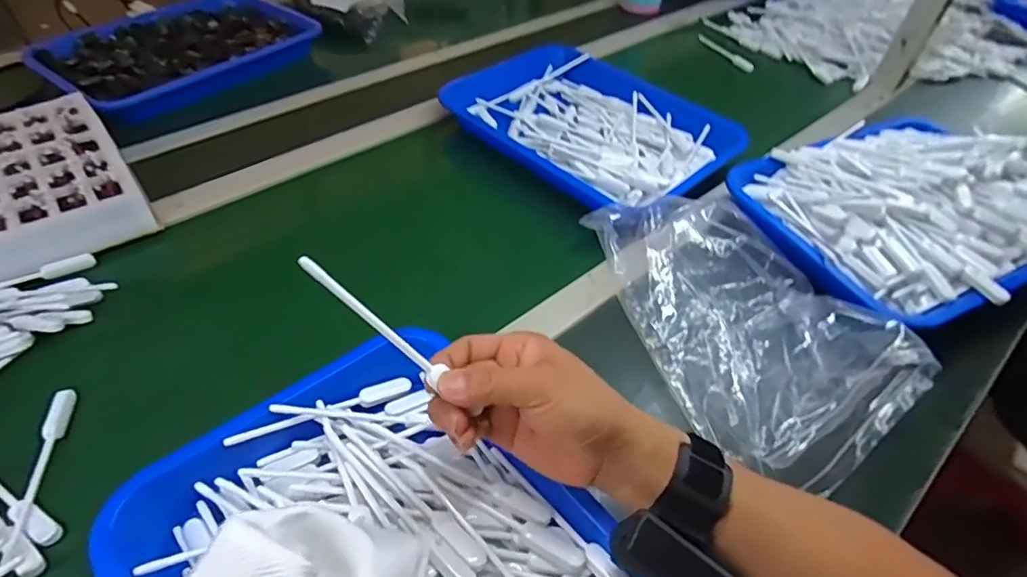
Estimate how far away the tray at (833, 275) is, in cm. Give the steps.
Edge pixels: (727, 176), (1026, 284)
Real span ≈ 36.2 cm
Span in the image = sqrt((1026 - 727)^2 + (284 - 176)^2) = 318 px
Focal length ≈ 540 px
Distance = focal length * real span / span in the image = 540 * 36.2 / 318 = 61.5 cm
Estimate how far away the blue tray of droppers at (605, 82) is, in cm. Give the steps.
Edge pixels: (437, 95), (749, 141)
Real span ≈ 42.9 cm
Span in the image = sqrt((749 - 437)^2 + (141 - 95)^2) = 315 px
Distance = focal length * real span / span in the image = 540 * 42.9 / 315 = 73.5 cm
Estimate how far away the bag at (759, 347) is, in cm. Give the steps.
Edge pixels: (581, 221), (883, 438)
Real span ≈ 35.9 cm
Span in the image = sqrt((883 - 581)^2 + (438 - 221)^2) = 372 px
Distance = focal length * real span / span in the image = 540 * 35.9 / 372 = 52.1 cm
